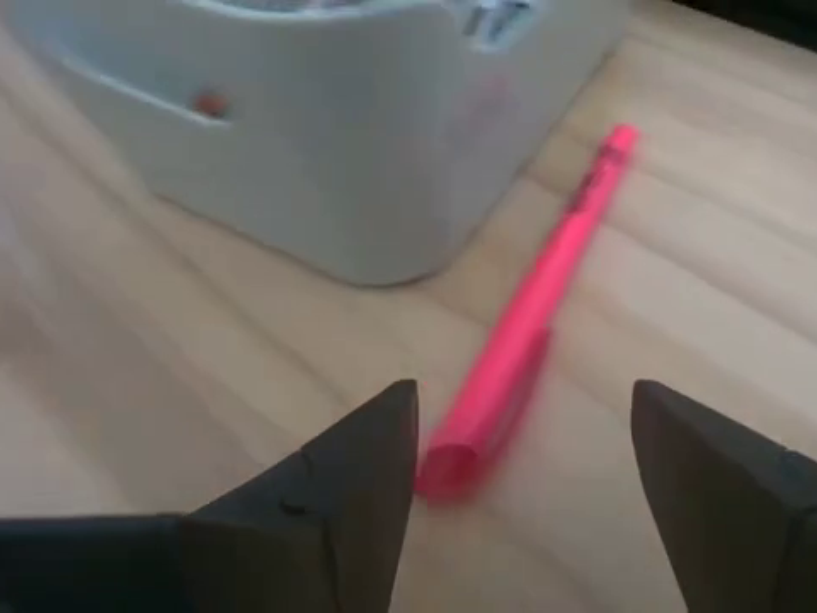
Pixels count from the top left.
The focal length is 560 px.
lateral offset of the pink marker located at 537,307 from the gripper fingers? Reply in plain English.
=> Measured sideways from the fingers, the position of the pink marker located at 537,307 is 0.5 centimeters to the right.
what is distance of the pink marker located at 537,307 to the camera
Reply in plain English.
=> In this image, the depth of the pink marker located at 537,307 is roughly 14.3 centimeters.
